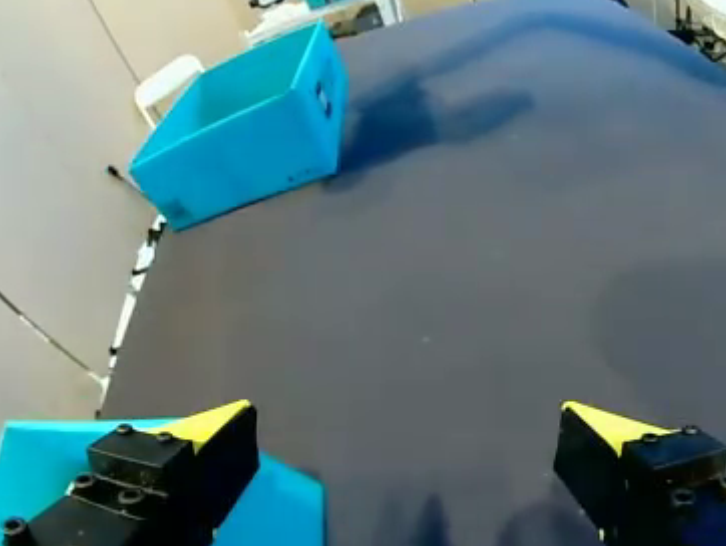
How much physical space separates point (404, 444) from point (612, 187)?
1.080ft

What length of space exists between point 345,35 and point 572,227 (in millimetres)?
2010

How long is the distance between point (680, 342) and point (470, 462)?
191 mm

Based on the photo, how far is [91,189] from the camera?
1786 mm

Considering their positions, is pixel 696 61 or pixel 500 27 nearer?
pixel 696 61

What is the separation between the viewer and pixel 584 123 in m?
0.467

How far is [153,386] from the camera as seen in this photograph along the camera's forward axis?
0.453 metres

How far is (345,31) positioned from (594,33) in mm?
1693

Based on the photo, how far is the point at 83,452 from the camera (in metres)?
0.284

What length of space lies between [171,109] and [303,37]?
0.299 m

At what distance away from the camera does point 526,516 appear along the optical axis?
23.9cm

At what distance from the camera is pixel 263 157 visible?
0.559m

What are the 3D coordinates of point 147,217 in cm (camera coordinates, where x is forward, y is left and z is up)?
(221.1, 125.0, 29.7)

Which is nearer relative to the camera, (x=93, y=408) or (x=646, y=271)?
(x=646, y=271)

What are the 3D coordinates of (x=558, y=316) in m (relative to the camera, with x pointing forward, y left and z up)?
(0.326, -0.161, -0.038)

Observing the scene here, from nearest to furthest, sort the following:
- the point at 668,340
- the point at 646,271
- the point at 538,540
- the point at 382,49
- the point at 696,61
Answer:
1. the point at 538,540
2. the point at 668,340
3. the point at 646,271
4. the point at 696,61
5. the point at 382,49

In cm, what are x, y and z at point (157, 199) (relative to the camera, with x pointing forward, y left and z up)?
(60.5, 32.5, 10.9)

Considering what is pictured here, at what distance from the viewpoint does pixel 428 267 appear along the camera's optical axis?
0.415 metres

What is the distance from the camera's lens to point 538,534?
22.7 cm

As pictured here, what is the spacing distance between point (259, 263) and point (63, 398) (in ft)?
4.587

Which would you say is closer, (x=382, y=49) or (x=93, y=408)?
(x=382, y=49)

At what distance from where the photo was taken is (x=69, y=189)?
1.637 meters

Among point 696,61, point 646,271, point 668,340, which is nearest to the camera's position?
point 668,340
